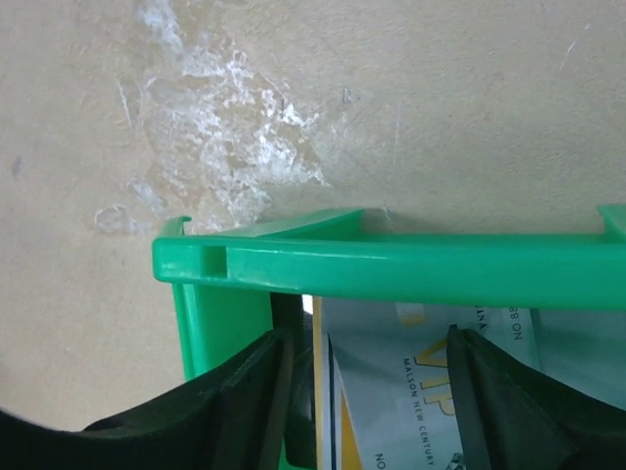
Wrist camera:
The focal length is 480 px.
Which is farther from the spot the photo was taken from, the point at (101, 261) or the point at (412, 386)?
=> The point at (101, 261).
Which one is less deep in the scene, the point at (194, 313) or the point at (169, 272)?
=> The point at (169, 272).
How far away from the viewer does the point at (149, 192) sit in centimeters? Roughly is fine.
=> 22 centimeters.
The point at (507, 303) and the point at (101, 261): distance in centimeters? Roughly is fine.
=> 20 centimeters.
Measured from the camera, is the point at (507, 303) farther than the point at (546, 333)?
=> Nope.
